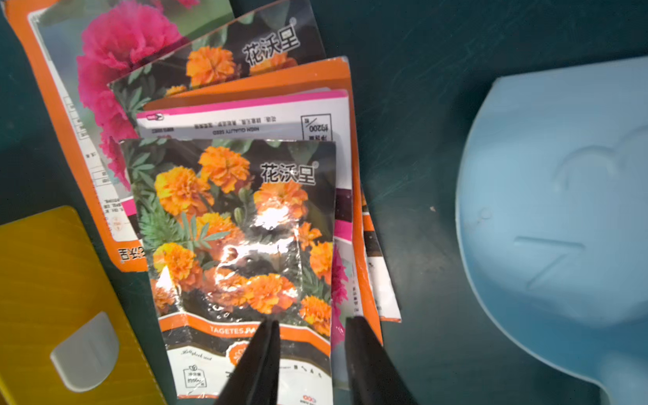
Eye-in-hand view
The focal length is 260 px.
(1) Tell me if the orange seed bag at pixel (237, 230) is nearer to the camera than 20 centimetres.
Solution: Yes
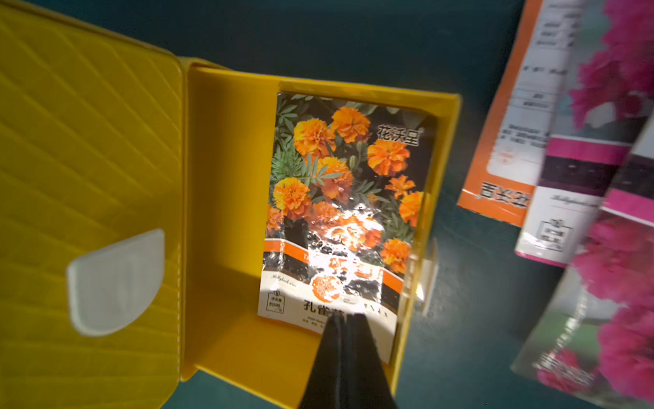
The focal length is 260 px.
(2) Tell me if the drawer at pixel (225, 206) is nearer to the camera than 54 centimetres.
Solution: Yes
